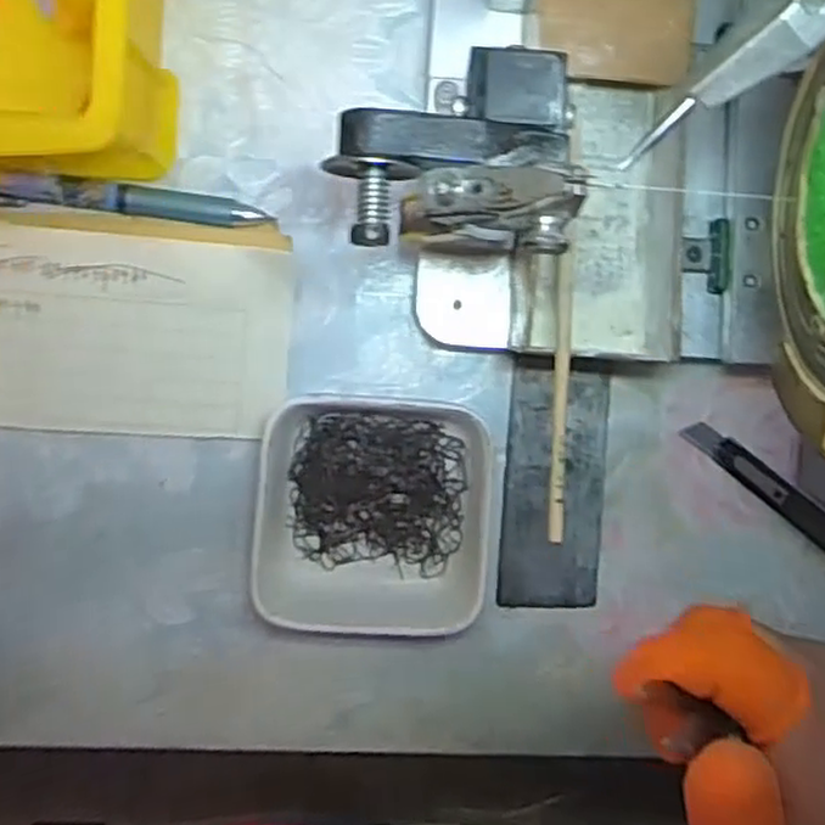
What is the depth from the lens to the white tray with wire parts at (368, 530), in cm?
31.7
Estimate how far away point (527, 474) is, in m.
0.333
